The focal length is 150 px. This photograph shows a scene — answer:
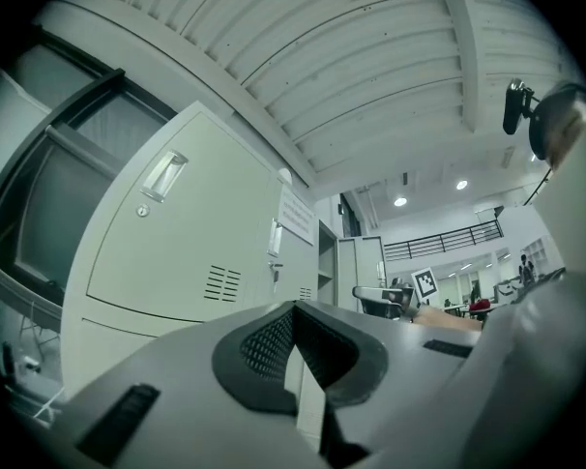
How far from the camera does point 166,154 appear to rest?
19.6 cm

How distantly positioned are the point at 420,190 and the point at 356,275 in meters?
6.098

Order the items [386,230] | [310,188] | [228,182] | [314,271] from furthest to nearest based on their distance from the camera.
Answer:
[386,230] > [310,188] > [314,271] > [228,182]

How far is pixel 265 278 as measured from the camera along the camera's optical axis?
1.131ft

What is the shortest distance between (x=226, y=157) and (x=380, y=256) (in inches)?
31.96

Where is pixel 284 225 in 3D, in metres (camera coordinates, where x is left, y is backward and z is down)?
(0.025, -0.447, -0.027)

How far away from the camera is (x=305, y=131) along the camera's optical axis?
1271mm

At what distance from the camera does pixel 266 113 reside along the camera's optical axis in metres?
1.096

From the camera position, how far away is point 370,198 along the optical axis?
5234mm

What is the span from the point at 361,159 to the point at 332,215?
106.4 centimetres

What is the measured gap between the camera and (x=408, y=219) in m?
5.764

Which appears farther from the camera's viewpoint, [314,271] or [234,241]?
[314,271]

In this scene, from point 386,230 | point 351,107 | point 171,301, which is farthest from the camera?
point 386,230

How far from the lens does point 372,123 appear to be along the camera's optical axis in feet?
3.587

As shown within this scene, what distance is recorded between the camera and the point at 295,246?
47.5 centimetres

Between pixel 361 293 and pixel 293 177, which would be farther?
pixel 293 177

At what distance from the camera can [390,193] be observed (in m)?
4.880

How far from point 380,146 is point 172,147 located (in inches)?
69.43

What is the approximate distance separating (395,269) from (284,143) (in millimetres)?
6836

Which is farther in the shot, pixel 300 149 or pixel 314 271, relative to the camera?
pixel 300 149

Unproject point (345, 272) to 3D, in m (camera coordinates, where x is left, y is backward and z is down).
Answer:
(-0.288, -0.766, 0.207)

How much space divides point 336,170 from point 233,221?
5.137 ft

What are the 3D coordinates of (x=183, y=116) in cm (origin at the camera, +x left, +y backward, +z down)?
(24.2, -22.1, -26.1)
